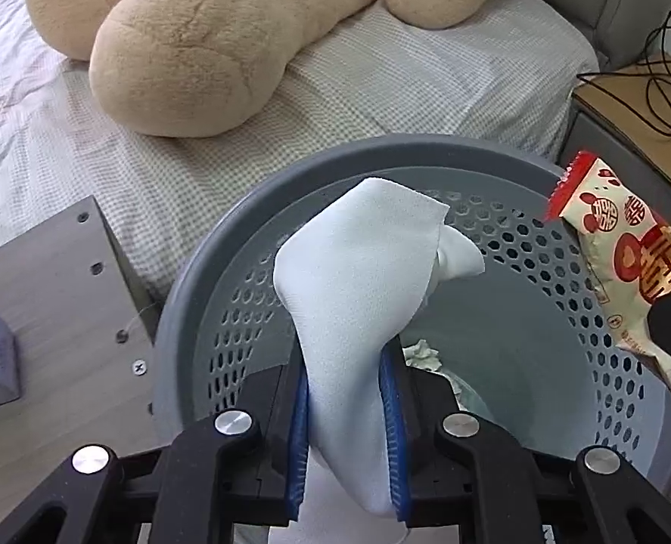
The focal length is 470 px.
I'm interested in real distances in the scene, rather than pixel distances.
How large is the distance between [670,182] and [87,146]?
2.413 ft

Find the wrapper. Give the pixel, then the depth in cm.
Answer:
(634,265), 13.0 cm

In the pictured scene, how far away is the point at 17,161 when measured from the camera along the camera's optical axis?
45.4 cm

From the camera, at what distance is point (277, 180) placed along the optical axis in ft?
0.81

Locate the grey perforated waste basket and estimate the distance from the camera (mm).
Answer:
(225, 273), 239 mm

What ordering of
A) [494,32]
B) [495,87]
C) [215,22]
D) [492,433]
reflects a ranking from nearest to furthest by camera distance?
1. [492,433]
2. [215,22]
3. [495,87]
4. [494,32]

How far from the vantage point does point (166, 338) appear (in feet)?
0.66

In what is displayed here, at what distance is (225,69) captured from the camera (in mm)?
341

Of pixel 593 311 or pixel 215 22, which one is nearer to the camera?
pixel 593 311

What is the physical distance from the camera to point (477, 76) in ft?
1.75

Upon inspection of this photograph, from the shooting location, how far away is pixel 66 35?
49.3 centimetres

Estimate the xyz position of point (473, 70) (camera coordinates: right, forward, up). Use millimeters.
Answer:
(178, 537, 256)

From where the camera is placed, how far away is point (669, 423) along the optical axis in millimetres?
173

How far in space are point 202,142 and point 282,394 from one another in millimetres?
420

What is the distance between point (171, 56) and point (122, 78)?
0.183 ft

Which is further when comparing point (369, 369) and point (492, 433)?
point (369, 369)

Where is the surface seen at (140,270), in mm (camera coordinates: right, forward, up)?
(-173, 388, -1)

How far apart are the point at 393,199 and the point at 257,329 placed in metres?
0.17

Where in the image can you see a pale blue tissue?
(358, 288)

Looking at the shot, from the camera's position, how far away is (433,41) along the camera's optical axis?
0.57m
